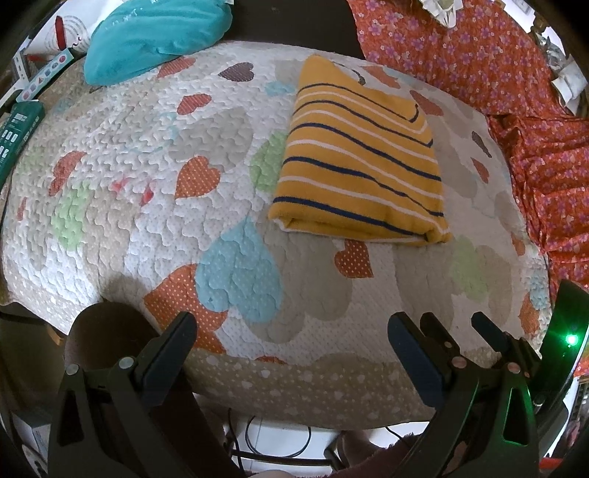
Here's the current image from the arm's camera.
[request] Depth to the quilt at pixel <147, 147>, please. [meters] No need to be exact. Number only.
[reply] 0.25
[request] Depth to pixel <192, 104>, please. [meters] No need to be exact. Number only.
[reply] 0.29
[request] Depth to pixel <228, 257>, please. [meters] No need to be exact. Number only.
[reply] 0.21
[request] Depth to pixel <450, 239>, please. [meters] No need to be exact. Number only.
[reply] 0.26
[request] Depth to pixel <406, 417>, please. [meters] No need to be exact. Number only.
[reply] 0.19
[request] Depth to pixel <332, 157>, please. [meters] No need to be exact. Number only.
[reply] 0.20
